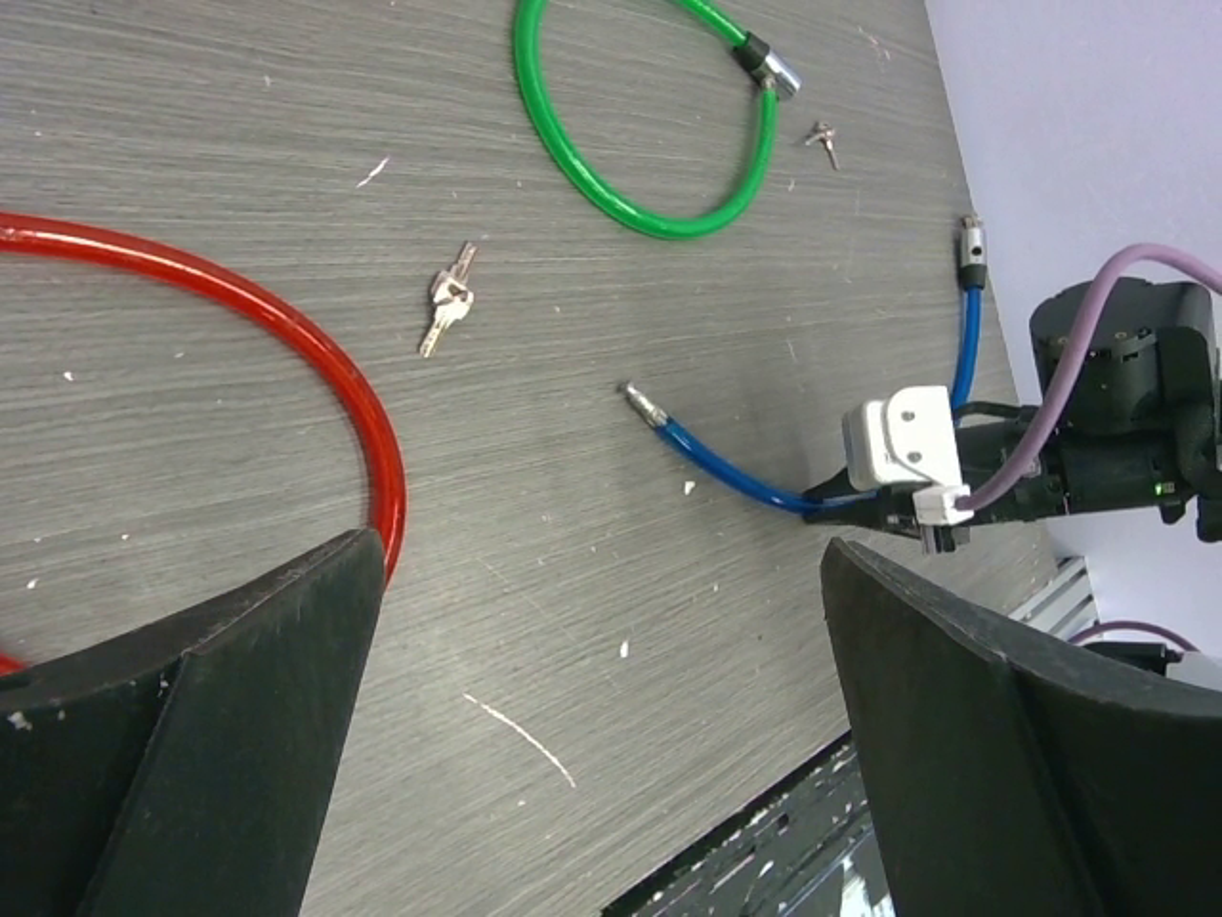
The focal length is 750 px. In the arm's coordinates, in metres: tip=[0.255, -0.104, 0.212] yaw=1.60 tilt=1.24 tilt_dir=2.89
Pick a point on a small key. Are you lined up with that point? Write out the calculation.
Small key: at (451, 310)
Where the gripper would land if it went straight down: (297, 600)
Error right in the image: about 0.055 m
Error up in the image: about 0.141 m
Image right, in the arm's axes = (cos(yaw), sin(yaw)) = (cos(1.60), sin(1.60)) = (-0.029, 1.000)
Image up, in the arm's axes = (-sin(yaw), cos(yaw)) = (-1.000, -0.029)
Move = error right * image right + error up * image up = 0.055 * (-0.029, 1.000) + 0.141 * (-1.000, -0.029) = (-0.143, 0.051) m
New position = tip + move = (0.255, -0.104) + (-0.143, 0.051) = (0.112, -0.053) m
Distance to move = sqrt((-0.143)^2 + 0.051^2) = 0.152 m
Lined up (within 0.02 m)? 0.152 >= 0.02, so no
